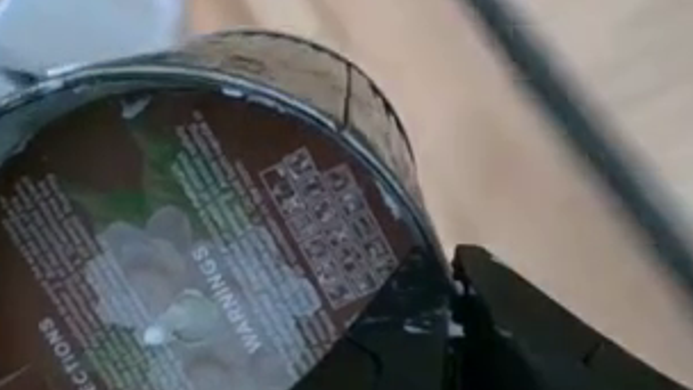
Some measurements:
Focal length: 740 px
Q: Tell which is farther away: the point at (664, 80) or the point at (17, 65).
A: the point at (17, 65)
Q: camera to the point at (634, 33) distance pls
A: 25.2 cm
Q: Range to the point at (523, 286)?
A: 8.9 cm
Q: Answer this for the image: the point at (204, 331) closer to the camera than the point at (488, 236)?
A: yes
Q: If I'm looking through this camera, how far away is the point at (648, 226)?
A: 21.8 cm
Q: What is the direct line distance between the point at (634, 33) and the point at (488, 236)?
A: 18.3 cm
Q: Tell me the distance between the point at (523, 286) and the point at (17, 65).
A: 47.1 cm
